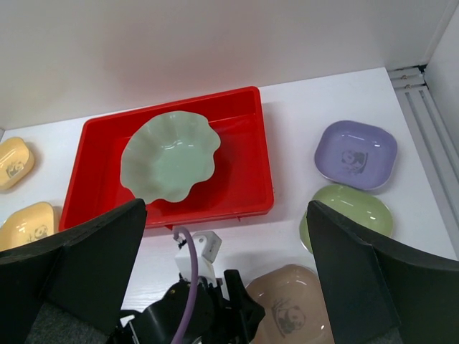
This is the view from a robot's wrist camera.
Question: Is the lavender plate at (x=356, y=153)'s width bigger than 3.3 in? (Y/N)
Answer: Y

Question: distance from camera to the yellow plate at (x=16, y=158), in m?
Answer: Close to 0.777 m.

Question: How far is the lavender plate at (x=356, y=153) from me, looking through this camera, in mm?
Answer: The depth is 578 mm.

